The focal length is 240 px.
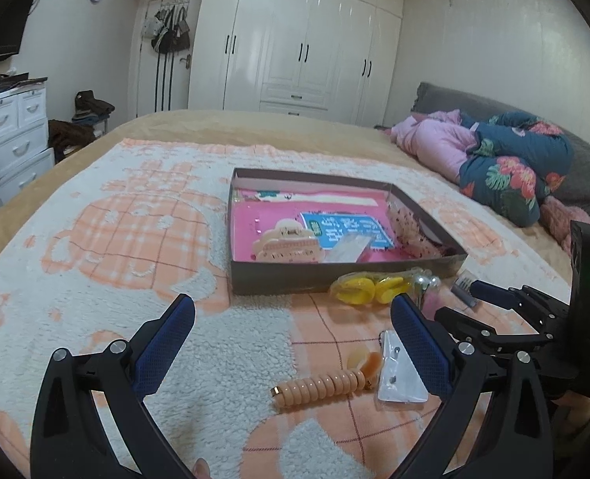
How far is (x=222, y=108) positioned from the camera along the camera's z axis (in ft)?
7.321

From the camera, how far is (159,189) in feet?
1.105

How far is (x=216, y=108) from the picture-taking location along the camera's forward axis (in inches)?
87.04

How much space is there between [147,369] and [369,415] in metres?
0.141

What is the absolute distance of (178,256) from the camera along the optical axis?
231 mm

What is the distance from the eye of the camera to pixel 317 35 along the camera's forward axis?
75.98 inches

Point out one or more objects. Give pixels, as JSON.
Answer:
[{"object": "coil hair tie", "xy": [319, 386]}]

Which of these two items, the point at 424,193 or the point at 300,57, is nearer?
the point at 424,193

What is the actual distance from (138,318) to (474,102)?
2168 mm

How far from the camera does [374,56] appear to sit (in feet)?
7.067

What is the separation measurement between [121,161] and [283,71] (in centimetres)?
238.4

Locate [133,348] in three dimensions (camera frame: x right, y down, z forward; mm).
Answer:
(-55, 38, 63)

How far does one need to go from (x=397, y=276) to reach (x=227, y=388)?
0.173 meters

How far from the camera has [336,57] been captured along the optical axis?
83.32 inches

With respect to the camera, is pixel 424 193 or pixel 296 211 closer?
pixel 296 211

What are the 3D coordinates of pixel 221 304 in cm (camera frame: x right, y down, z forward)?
(-6.3, 5.6, 19.6)

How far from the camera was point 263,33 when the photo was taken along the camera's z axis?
1.824 m

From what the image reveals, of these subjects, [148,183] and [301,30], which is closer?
[148,183]
